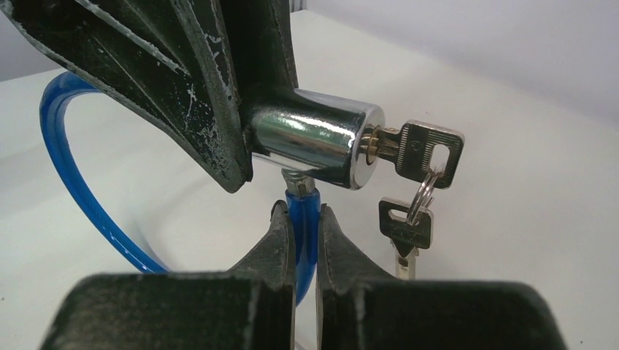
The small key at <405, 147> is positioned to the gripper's right.
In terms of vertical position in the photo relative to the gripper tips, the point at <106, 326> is further down.
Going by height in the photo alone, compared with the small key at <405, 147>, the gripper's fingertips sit lower.
